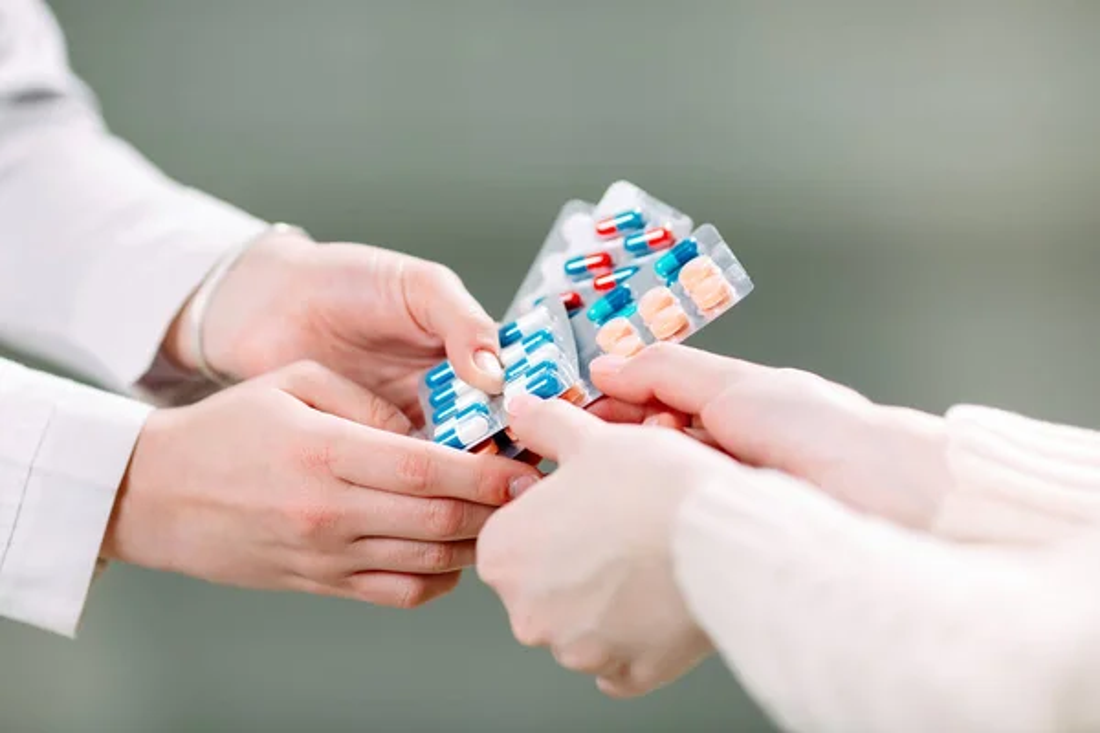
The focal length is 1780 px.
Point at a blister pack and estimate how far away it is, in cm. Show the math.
Location: (662, 301)
Opposite edges: (578, 354), (734, 255)
Span in the image = √((734 − 578)² + (354 − 255)²) = 185 px
Actual span ≈ 7.3 cm
Distance = focal length × actual span / span in the image = 1780 × 7.3 / 185 = 70.2 cm
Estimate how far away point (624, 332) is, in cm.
70.6
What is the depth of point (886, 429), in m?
0.632
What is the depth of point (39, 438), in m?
0.736
